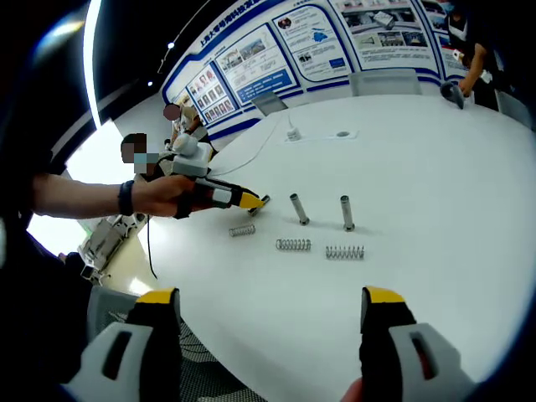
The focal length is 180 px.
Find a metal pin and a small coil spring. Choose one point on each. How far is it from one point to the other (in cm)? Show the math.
Metal pin: at (304, 219), depth ≈ 27.8 cm
Small coil spring: at (289, 244), depth ≈ 25.7 cm
Difference in the image plane ≈ 4.4 cm
Depth difference = 27.8 - 25.7 = 2.1 cm
Distance = sqrt(difference in the image plane^2 + depth difference^2) = sqrt(4.4^2 + 2.1^2) = 4.9 cm
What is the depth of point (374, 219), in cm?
22.7
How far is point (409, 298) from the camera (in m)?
0.128
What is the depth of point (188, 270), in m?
0.315
